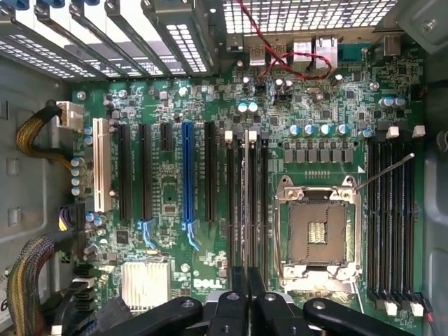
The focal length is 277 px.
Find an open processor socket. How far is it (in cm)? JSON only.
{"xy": [319, 231], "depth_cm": 24.8}
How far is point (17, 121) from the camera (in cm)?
21.4
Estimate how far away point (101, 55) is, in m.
0.21
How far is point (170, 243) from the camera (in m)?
0.26
